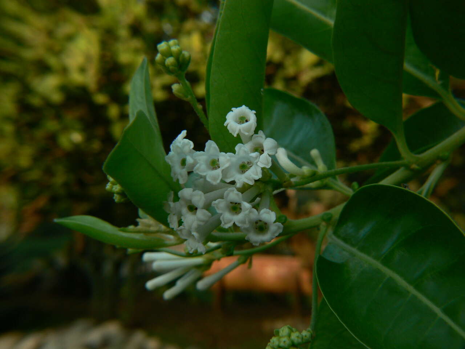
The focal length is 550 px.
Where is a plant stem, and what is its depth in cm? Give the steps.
Position in the image: (346, 171)
Opposite edges: (285, 184), (406, 161)
Size in the image = √((406 - 285)² + (184 - 161)²) = 123 px
Real size ≈ 2.9 cm
Distance = focal length · real size / size in the image = 550 · 2.9 / 123 = 13.0 cm
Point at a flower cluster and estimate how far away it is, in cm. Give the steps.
Position in the image: (222, 185)
Opposite edges: (199, 251), (248, 108)
Size in the image = √((248 - 199)² + (251 - 108)²) = 151 px
Real size ≈ 3.3 cm
Distance = focal length · real size / size in the image = 550 · 3.3 / 151 = 12.0 cm
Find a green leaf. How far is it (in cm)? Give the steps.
Position in the image: (111, 233)
Opposite edges: (55, 219), (171, 245)
Size in the image = √((171 - 55)² + (245 - 219)²) = 119 px
Real size ≈ 2.9 cm
Distance = focal length · real size / size in the image = 550 · 2.9 / 119 = 13.4 cm
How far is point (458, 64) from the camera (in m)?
0.145
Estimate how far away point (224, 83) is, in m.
0.128
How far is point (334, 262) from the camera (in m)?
0.133
